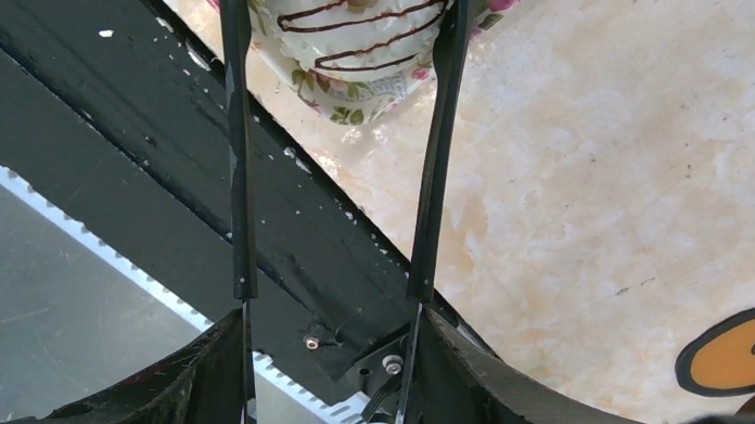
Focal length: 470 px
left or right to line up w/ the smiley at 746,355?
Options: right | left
right
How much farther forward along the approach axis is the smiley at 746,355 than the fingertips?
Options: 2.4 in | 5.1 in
2.4 in
